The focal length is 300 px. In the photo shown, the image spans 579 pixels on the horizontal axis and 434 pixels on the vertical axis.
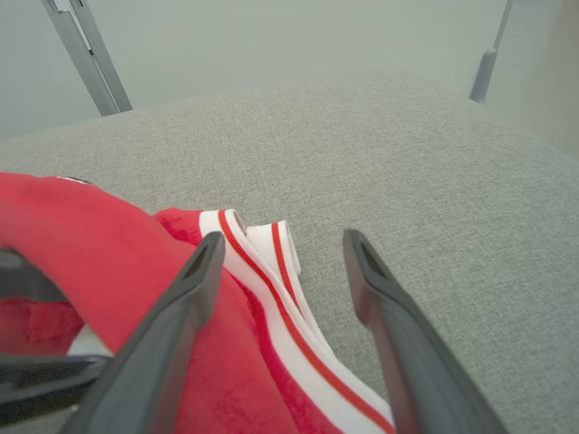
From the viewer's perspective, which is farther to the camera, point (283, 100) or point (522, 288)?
point (283, 100)

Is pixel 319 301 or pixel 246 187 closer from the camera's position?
pixel 319 301

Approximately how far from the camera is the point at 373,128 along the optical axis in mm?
290

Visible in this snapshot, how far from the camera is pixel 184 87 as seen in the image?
69.3cm

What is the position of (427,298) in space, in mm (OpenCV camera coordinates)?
(75, 45, 165)

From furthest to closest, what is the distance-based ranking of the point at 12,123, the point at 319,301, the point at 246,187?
1. the point at 12,123
2. the point at 246,187
3. the point at 319,301

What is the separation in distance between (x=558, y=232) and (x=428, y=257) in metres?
0.09

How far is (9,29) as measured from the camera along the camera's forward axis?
1.700ft

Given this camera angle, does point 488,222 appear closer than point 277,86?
Yes

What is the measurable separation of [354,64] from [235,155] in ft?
2.06

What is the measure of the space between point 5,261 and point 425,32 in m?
0.93

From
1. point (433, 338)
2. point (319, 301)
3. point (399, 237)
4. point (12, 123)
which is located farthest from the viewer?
point (12, 123)

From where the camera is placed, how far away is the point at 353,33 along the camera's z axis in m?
0.71

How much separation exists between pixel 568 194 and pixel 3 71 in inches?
35.91

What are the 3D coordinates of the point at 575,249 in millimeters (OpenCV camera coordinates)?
(175, 20, 185)

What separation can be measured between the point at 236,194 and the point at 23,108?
2.340 feet

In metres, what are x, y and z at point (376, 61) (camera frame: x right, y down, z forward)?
(0.222, -0.398, 0.765)

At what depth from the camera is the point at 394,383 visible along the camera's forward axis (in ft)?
0.22

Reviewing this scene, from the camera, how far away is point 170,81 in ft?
2.21

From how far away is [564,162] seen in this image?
0.25 m

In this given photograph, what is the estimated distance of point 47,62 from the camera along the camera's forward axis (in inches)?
22.55

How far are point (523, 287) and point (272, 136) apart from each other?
22.1 cm

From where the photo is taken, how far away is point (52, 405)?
2.33 inches
